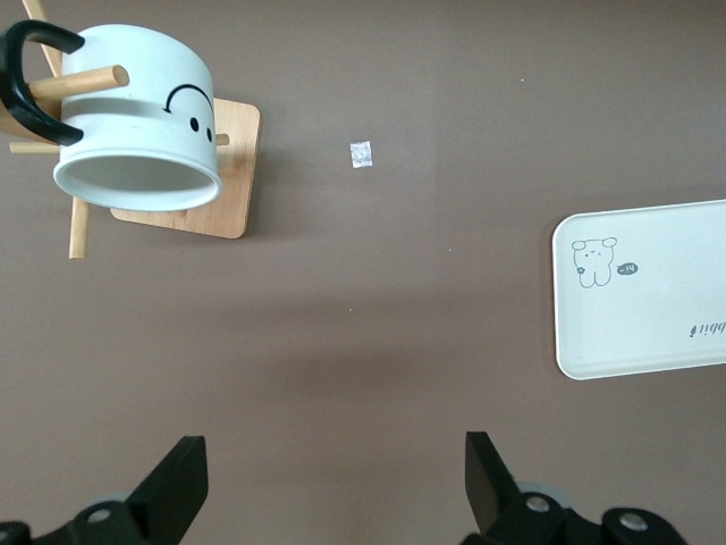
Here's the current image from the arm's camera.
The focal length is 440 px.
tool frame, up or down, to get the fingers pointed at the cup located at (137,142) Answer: up
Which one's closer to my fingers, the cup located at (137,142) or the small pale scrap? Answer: cup
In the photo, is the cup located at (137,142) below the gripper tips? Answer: no
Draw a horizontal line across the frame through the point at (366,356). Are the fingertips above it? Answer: no
